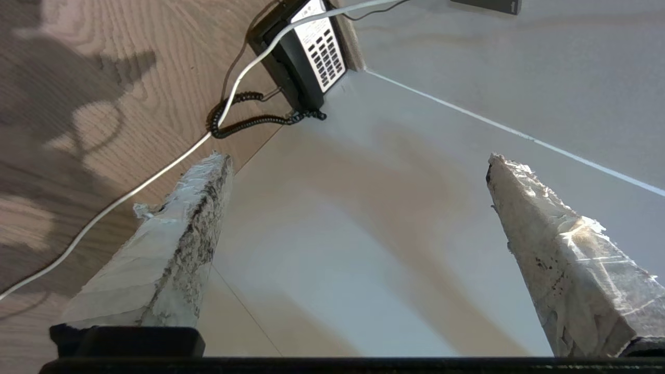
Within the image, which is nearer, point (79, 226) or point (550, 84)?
point (550, 84)

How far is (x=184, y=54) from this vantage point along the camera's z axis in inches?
22.01

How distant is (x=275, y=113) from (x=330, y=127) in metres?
0.128

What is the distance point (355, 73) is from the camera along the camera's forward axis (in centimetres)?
78.1

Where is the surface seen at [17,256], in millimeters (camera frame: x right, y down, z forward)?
(-509, 112, 539)

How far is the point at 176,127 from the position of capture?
0.611 meters

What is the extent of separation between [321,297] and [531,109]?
445mm

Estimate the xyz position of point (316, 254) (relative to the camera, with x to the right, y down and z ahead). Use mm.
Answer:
(-28, 121, 597)

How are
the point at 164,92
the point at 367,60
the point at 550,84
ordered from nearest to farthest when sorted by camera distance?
the point at 550,84 → the point at 164,92 → the point at 367,60

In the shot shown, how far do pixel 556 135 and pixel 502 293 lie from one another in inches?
10.03

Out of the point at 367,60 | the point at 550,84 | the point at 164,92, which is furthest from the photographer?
the point at 367,60

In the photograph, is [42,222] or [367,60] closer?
[42,222]

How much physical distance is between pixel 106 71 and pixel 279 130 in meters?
0.357

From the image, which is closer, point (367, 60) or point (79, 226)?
point (79, 226)

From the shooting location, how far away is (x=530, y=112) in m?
0.513

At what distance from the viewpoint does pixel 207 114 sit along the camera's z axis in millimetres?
640

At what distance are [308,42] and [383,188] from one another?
0.315m

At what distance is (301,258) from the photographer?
60.6 centimetres

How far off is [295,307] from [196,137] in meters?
0.368

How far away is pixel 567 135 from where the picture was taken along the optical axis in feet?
1.621

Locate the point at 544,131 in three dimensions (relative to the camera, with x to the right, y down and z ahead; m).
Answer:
(0.333, -0.088, 0.520)

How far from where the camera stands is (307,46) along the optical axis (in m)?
0.648

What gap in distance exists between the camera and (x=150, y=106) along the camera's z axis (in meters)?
0.562
